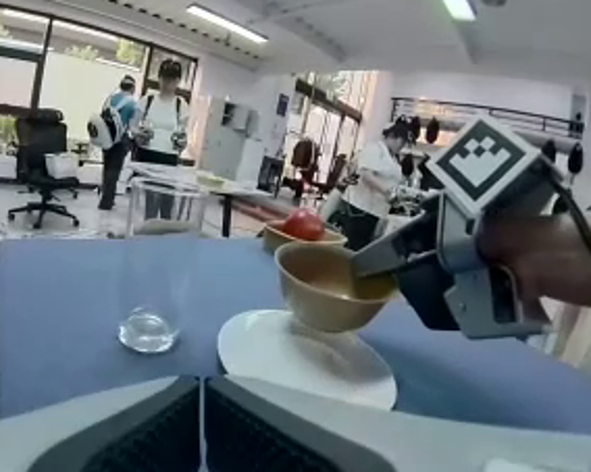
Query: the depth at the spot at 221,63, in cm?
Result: 485.6 centimetres
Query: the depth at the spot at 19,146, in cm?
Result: 202.7 centimetres
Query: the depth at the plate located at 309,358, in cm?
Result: 26.5 centimetres
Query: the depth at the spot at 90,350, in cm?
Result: 19.1 centimetres
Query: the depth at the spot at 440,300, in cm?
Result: 29.1 centimetres
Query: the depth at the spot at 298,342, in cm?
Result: 28.6 centimetres
